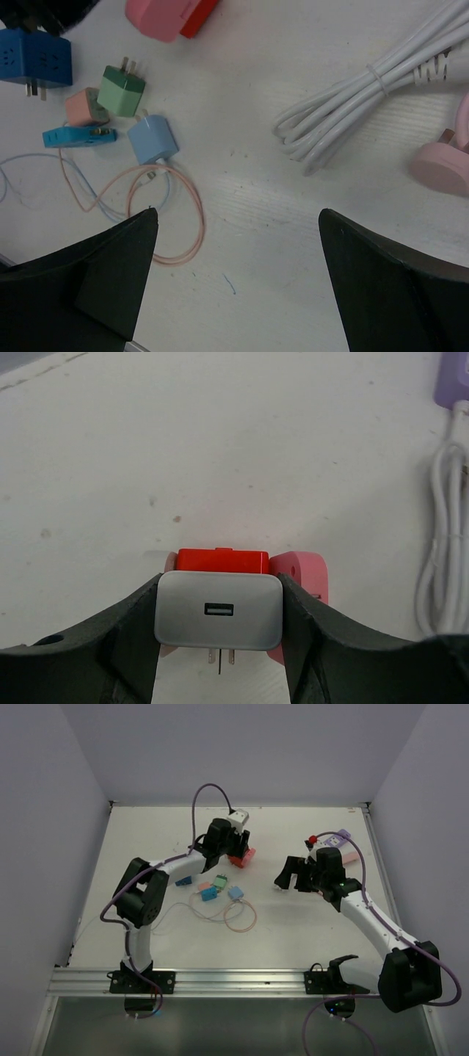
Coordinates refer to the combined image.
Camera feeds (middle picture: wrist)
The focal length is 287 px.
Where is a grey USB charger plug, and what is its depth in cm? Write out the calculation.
Location: (218, 609)
Edge pixels: (156, 614), (281, 620)
Span in pixels = √((281 - 156)² + (620 - 614)²) = 125 px
Physical span ≈ 5.2 cm
Depth = focal length × physical span / span in pixels = 287 × 5.2 / 125 = 11.9 cm
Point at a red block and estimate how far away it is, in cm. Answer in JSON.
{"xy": [221, 559], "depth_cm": 17.9}
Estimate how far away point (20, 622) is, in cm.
21.7
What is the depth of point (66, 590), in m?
0.225
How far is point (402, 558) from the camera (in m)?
0.256
